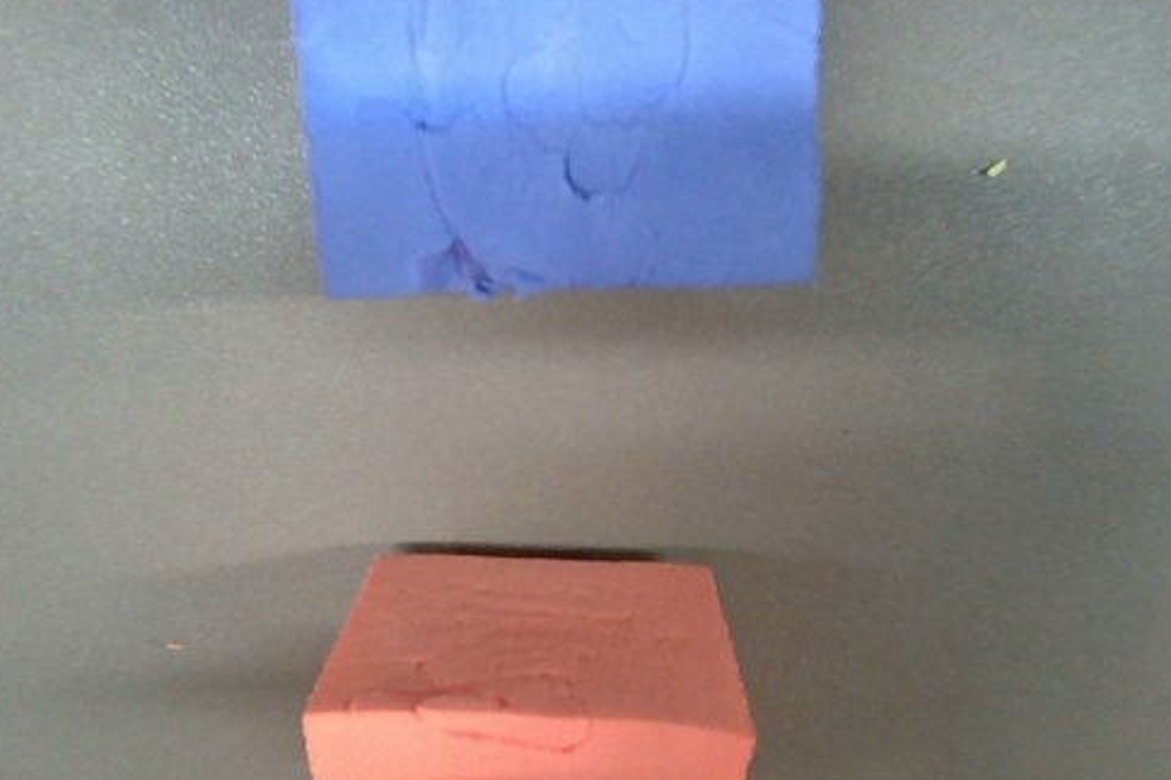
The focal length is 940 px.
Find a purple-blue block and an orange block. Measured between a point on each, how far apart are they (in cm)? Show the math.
Purple-blue block: at (563, 97), depth ≈ 10.9 cm
Orange block: at (529, 728), depth ≈ 12.3 cm
Difference across the image ≈ 7.7 cm
Depth difference = 12.3 - 10.9 = 1.4 cm
Total distance = √(difference across the image² + depth difference²) = √(7.7² + 1.4²) = 7.8 cm
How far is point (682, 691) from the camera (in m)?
0.130
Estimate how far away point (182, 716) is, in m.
0.196
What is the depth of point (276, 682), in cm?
19.4
